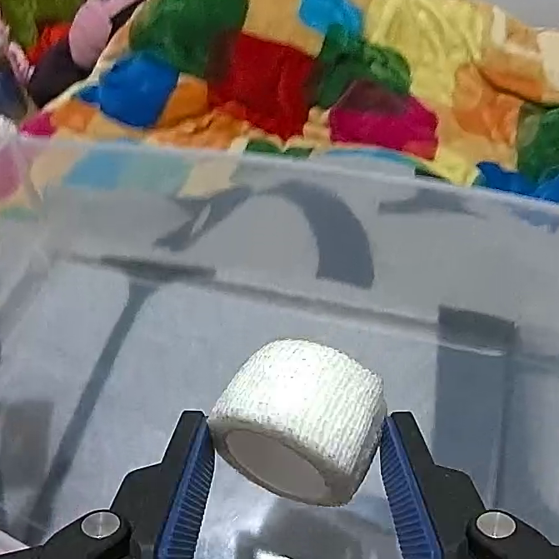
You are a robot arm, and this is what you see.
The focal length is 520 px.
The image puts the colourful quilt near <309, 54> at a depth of 24in.
